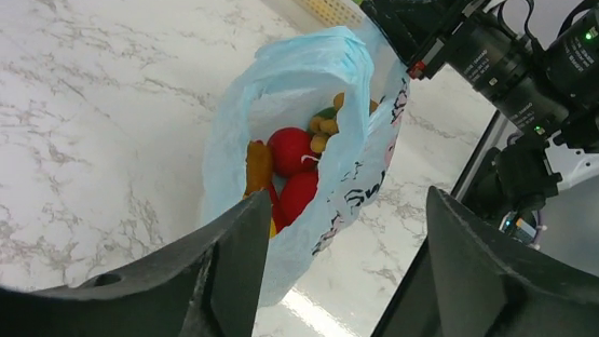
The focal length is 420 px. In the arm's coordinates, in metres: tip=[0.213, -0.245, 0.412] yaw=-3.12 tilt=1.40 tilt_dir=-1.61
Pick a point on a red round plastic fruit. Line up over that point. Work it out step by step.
Red round plastic fruit: at (290, 144)
Where the gripper would land: (239, 320)
Gap right in the image ≈ 0.033 m
Gap up in the image ≈ 0.197 m
Image right, in the arm's axes = (cos(yaw), sin(yaw)) = (cos(-3.12), sin(-3.12)) = (-1.000, -0.022)
Image up, in the arm's axes = (-sin(yaw), cos(yaw)) = (0.022, -1.000)
Move = gap right × image right + gap up × image up = 0.033 × (-1.000, -0.022) + 0.197 × (0.022, -1.000) = (-0.029, -0.198) m
Goal = tip + move = (0.213, -0.245) + (-0.029, -0.198) = (0.184, -0.443) m
Length of the move = √((-0.029)² + (-0.198)²) = 0.200 m
Lined up before moving (within 0.02 m)? 0.200 ≥ 0.02, so no
